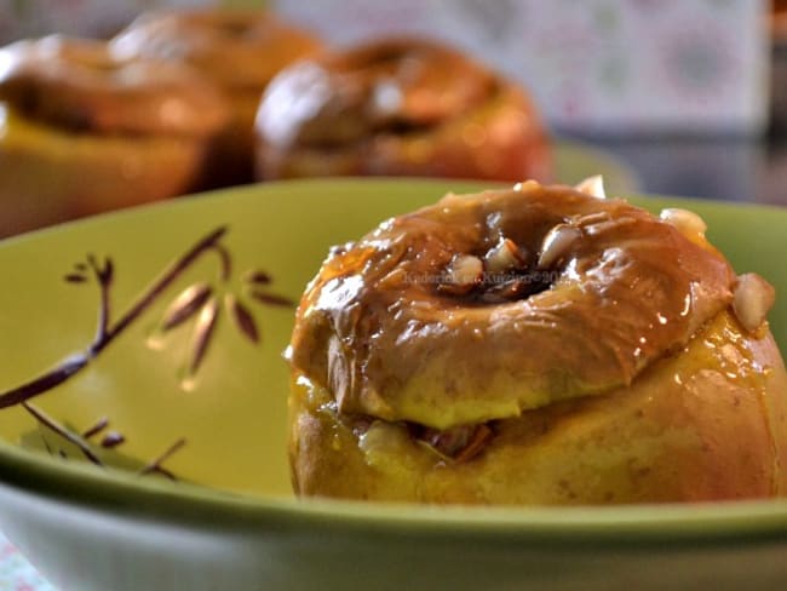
At full length, the caramelized apple top at (504, 305) measures close to 0.066 m.
